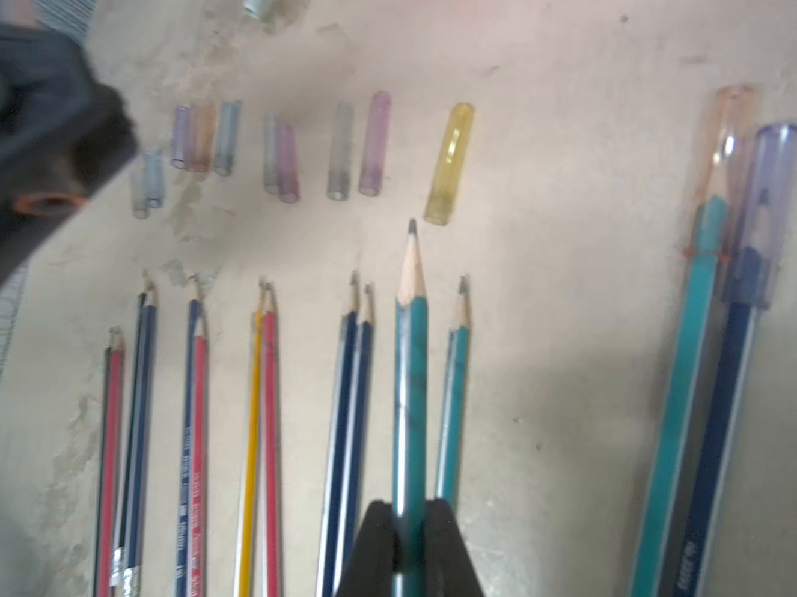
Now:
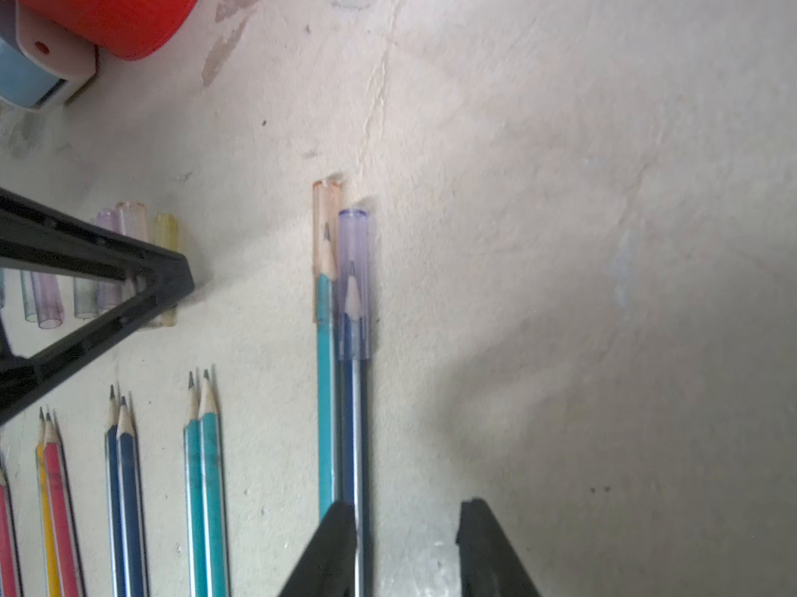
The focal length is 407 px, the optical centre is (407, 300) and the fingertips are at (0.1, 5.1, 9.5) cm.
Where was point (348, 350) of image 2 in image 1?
[750, 293]
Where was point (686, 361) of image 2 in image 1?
out of view
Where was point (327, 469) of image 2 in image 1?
[677, 427]
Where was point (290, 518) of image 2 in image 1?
[580, 466]
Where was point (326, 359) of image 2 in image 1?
[700, 298]
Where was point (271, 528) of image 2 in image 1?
[547, 469]
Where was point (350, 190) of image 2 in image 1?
[758, 107]
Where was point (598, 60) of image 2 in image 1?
out of view
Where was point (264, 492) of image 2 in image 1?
[544, 427]
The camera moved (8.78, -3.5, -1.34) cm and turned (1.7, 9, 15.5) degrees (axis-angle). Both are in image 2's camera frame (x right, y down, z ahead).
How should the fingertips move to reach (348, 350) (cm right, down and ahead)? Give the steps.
In image 1: (750, 293)
Lens distortion: small
With the camera's turn undone = (750, 293) rotated by (-1.7, -9, -15.5) degrees = (642, 232)
Parallax in x = 642 - 348 = 294 px
Pixels from centre = 642 - 407 = 235 px
Depth = (focal length × move right - pixels from centre × move ahead) / parallax = (407 × 8.78 - 235 × (-1.34)) / 294 = (3573.46 - (-314.9)) / 294 = 3888.36 / 294 = 13.2 cm
Right of the camera = (x - centre x) × depth / focal length = (348 - 407) × 13.2 / 407 = -1.9 cm
Down from the camera = (y - centre y) × depth / focal length = (350 - 300) × 13.2 / 407 = 1.6 cm
Offset = (right, down, depth) - fingertips = (-1.9, 1.6, 13.2) - (0.1, 5.1, 9.5) = (-2.0, -3.5, 3.7) cm
Between the fingers? no
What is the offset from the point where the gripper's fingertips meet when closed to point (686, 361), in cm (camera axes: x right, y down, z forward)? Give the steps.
In image 1: out of view, so can't triangulate
Estimated depth ≈ 10.1 cm
Right of the camera = (x - centre x) × depth / focal length = (686 - 407) × 10.1 / 407 = 6.9 cm
Down from the camera = (y - centre y) × depth / focal length = (361 - 300) × 10.1 / 407 = 1.5 cm
Offset = (right, down, depth) - fingertips = (6.9, 1.5, 10.1) - (0.1, 5.1, 9.5) = (6.8, -3.6, 0.6) cm
Between the fingers? no
